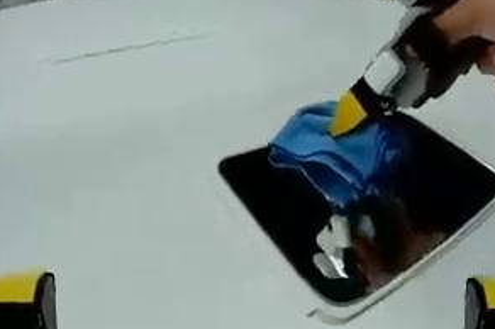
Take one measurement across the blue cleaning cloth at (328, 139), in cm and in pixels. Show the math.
Real span ≈ 10.0 cm
Endpoints: (294, 115), (388, 182)
Apparent span = √((388 − 294)² + (182 − 115)²) = 115 px
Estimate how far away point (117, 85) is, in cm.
44.4
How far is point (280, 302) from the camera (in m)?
0.200
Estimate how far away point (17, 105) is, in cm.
39.5
